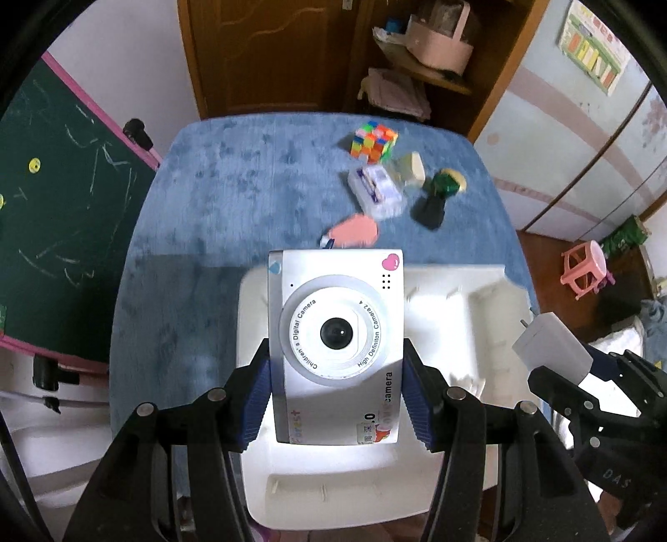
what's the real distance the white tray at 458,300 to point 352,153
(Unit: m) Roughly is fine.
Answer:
0.29 m
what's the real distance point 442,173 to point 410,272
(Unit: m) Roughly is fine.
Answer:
0.23 m
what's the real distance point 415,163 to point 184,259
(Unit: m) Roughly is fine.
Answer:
0.37 m
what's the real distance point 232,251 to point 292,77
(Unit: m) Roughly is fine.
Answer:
1.22 m
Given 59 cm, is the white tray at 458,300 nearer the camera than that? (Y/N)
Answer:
Y
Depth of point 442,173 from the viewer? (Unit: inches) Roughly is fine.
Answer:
14 in
